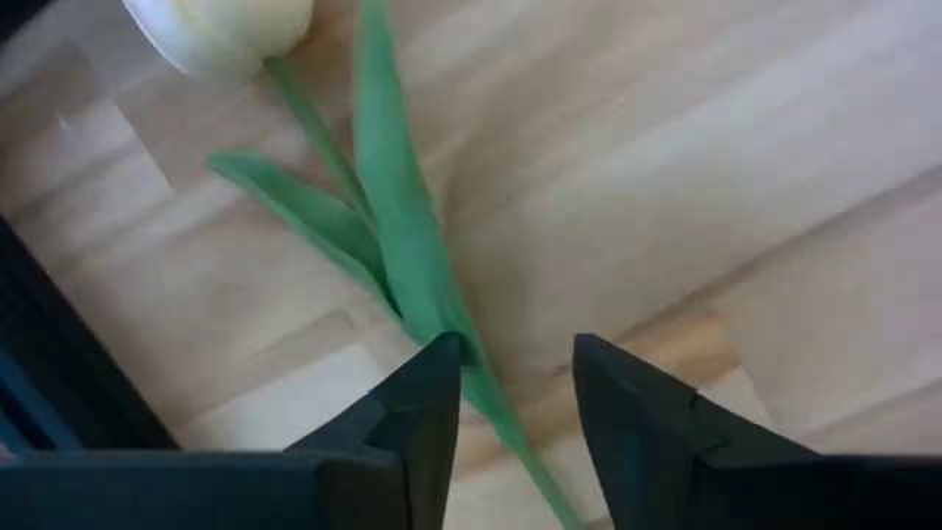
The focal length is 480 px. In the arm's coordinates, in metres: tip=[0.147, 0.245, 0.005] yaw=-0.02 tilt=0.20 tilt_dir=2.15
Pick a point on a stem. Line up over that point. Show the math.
Stem: pixel (486, 398)
Where the gripper would land: (520, 333)
Error right in the image ≈ -0.009 m
Error up in the image ≈ -0.017 m
Image right, in the arm's axes = (cos(yaw), sin(yaw)) = (cos(-0.02), sin(-0.02)) = (1.000, -0.020)
Image up, in the arm's axes = (-sin(yaw), cos(yaw)) = (0.020, 1.000)
Move = error right * image right + error up * image up = -0.009 * (1.000, -0.020) + (-0.017) * (0.020, 1.000) = (-0.009, -0.017) m
Target = tip + move = (0.147, 0.245) + (-0.009, -0.017) = (0.138, 0.228) m
Length of the move = sqrt((-0.009)^2 + (-0.017)^2) = 0.019 m
Already lined up (within 0.02 m)? 0.019 < 0.02, so yes
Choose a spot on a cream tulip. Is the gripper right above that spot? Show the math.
Cream tulip: pixel (222, 31)
Where the gripper would land: (520, 333)
Error right in the image ≈ -0.056 m
Error up in the image ≈ 0.068 m
Image right, in the arm's axes = (cos(yaw), sin(yaw)) = (cos(-0.02), sin(-0.02)) = (1.000, -0.020)
Image up, in the arm's axes = (-sin(yaw), cos(yaw)) = (0.020, 1.000)
Move = error right * image right + error up * image up = -0.056 * (1.000, -0.020) + 0.068 * (0.020, 1.000) = (-0.055, 0.069) m
Target = tip + move = (0.147, 0.245) + (-0.055, 0.069) = (0.092, 0.314) m
Length of the move = sqrt((-0.055)^2 + 0.069^2) = 0.088 m
Lined up (within 0.02 m)? 0.088 >= 0.02, so no
